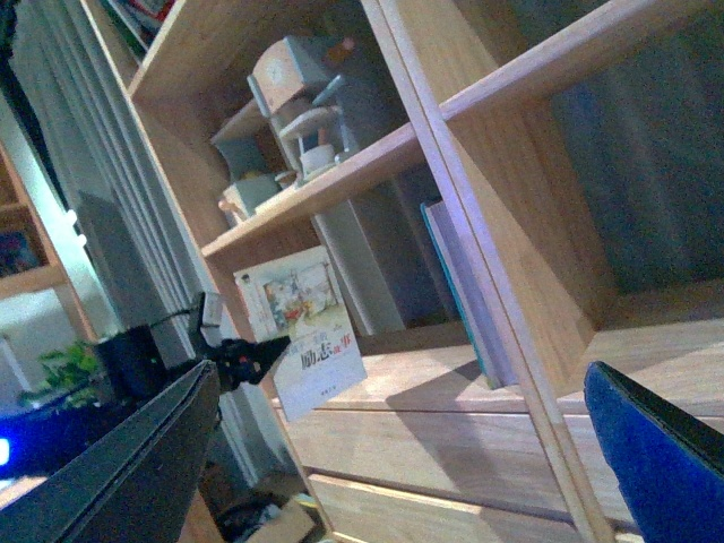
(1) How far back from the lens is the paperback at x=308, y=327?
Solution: The camera is 572 mm from the paperback at x=308, y=327.
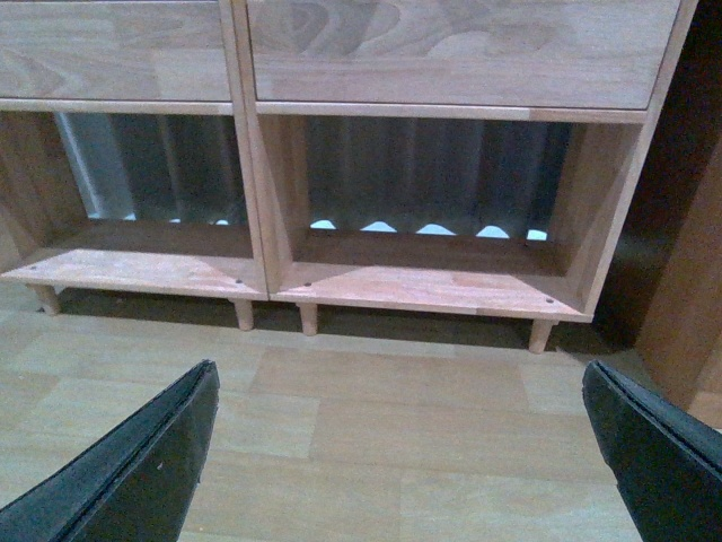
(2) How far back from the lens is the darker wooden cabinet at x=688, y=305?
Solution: The camera is 710 mm from the darker wooden cabinet at x=688, y=305.
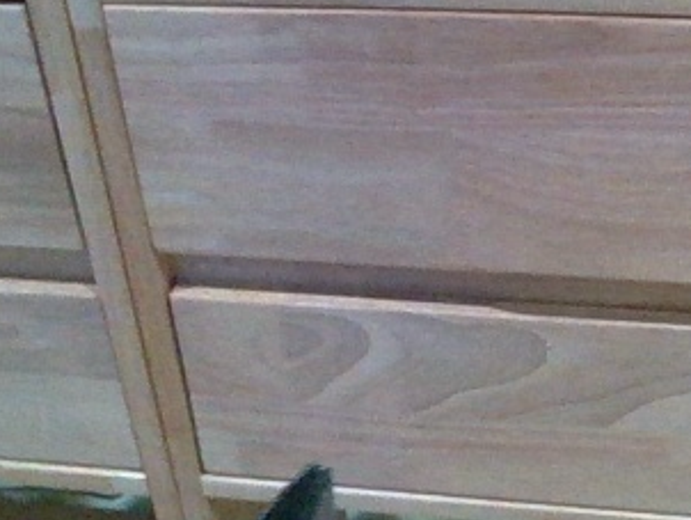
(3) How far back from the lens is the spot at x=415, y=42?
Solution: The camera is 406 mm from the spot at x=415, y=42.
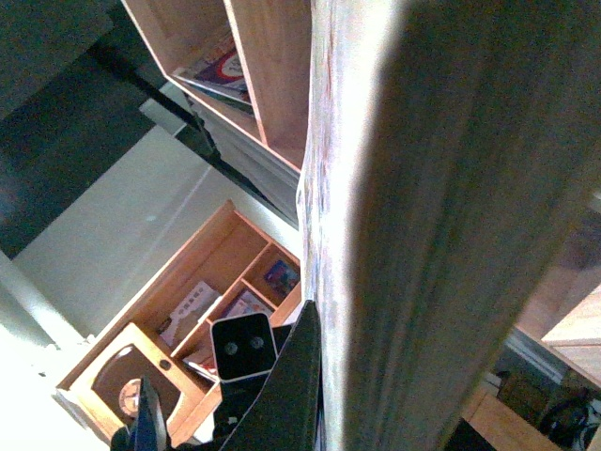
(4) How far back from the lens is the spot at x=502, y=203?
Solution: The camera is 87 mm from the spot at x=502, y=203.
